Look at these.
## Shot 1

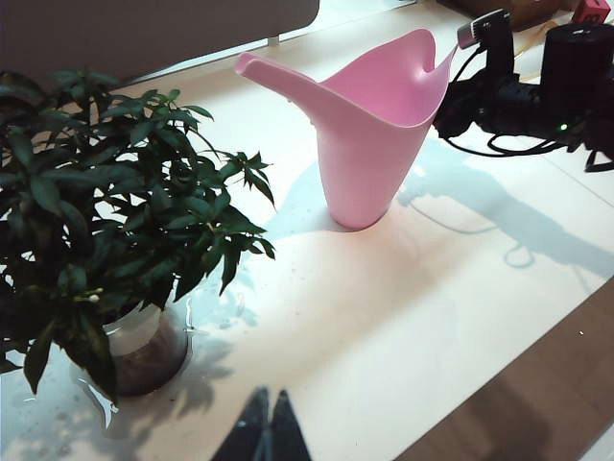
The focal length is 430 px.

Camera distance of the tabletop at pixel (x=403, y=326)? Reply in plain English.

Roughly 20.1 inches from the viewpoint.

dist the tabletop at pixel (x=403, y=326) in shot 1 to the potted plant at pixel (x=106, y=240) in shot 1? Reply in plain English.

Straight line: 14.8 inches.

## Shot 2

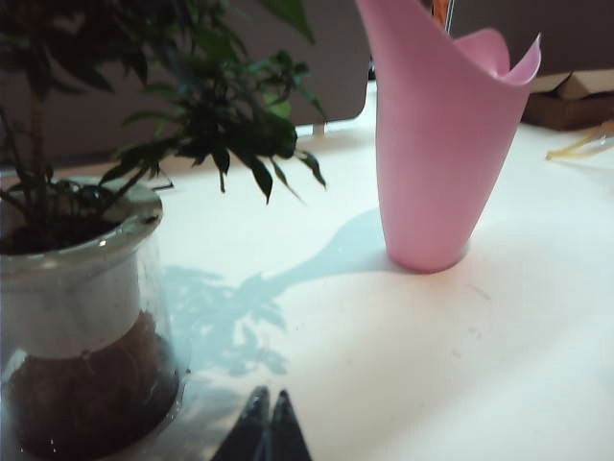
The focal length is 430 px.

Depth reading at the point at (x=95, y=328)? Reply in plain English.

It's about 9.3 inches away.

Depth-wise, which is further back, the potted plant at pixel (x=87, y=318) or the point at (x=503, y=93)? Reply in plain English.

The point at (x=503, y=93), it's more distant.

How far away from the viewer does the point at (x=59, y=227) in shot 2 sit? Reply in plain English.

The camera is 9.2 inches from the point at (x=59, y=227) in shot 2.

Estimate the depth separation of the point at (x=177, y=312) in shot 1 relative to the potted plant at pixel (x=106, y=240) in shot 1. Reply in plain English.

Around 10.9 inches deeper.

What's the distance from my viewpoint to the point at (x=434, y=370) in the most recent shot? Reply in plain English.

12.9 inches from the camera.

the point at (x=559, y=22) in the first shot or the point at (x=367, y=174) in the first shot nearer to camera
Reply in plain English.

The point at (x=367, y=174) in the first shot, I think.

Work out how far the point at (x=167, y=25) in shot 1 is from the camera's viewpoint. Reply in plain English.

28.2 inches from the camera.

